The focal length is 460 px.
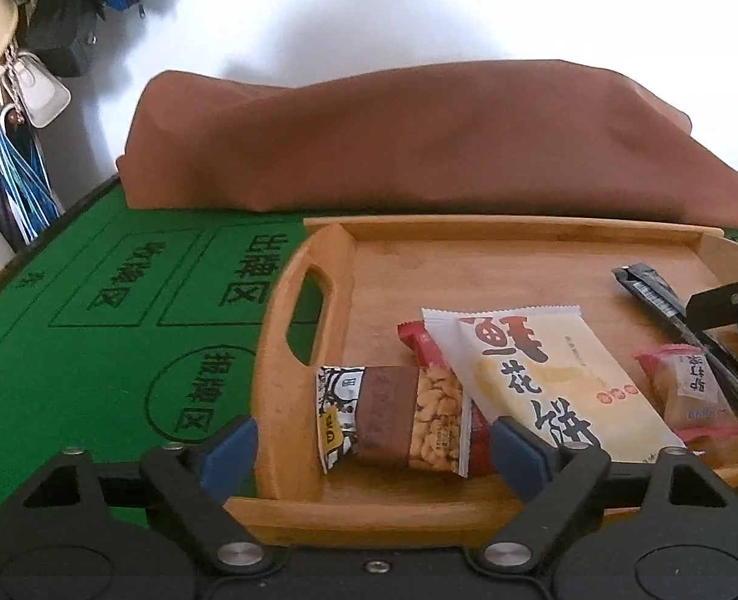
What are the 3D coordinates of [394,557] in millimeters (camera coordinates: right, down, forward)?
(4, 38, 59)

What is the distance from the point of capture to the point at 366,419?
183mm

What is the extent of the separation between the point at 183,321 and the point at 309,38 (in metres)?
0.71

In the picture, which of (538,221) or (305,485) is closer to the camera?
(305,485)

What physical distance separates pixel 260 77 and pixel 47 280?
2.093ft

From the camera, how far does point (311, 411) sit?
0.20m

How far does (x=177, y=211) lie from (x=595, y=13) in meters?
0.85

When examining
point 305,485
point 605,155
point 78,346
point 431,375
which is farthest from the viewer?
point 605,155

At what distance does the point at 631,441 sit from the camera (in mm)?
149

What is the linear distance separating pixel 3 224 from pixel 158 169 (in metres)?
0.50

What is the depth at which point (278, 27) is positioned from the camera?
2.524 ft

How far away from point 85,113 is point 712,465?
3.957 ft

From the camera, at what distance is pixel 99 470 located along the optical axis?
8.3 cm

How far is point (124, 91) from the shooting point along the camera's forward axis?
83.8 cm

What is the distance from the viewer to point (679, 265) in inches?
12.20

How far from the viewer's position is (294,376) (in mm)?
208

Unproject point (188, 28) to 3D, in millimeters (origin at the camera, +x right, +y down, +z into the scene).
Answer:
(-372, -561, 765)

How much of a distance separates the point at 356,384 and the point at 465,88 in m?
0.36

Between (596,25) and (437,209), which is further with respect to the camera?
(596,25)

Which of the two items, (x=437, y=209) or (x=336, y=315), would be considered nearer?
(x=336, y=315)

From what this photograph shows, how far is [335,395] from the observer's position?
0.637ft

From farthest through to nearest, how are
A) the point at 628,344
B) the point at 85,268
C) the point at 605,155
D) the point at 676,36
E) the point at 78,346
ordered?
the point at 676,36, the point at 605,155, the point at 85,268, the point at 78,346, the point at 628,344

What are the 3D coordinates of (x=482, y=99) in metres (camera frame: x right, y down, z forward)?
(0.117, -0.210, 0.432)
